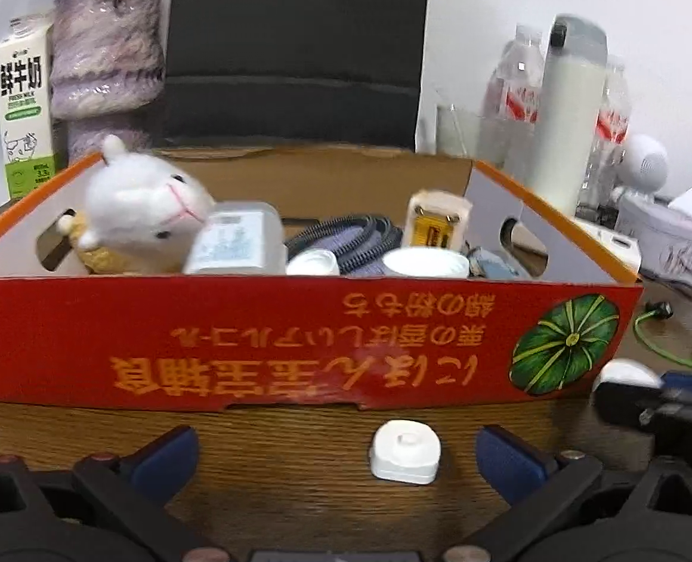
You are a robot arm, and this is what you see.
Query: Which is farther away in this picture, the spot at pixel <50, 98> or the spot at pixel <18, 281>? Answer in JSON.
Result: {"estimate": "spot at pixel <50, 98>"}
Query: Length of the straight line joining the spot at pixel <581, 100> and the spot at pixel <50, 98> (mm)? Answer in JSON.
Result: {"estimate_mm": 573}
Query: which is deeper the spot at pixel <534, 70> or the spot at pixel <560, 300>
Answer in JSON.
Result: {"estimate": "spot at pixel <534, 70>"}
